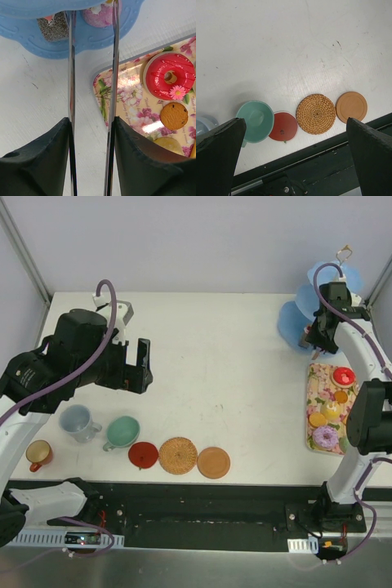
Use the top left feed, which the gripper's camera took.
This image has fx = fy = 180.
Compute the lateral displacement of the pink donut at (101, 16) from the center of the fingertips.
right: 11 millimetres
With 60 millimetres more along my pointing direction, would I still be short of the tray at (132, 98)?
yes
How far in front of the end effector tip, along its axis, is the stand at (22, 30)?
149 millimetres
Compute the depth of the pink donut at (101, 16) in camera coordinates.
214 millimetres
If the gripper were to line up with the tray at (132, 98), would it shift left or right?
right
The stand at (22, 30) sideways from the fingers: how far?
left: 98 millimetres
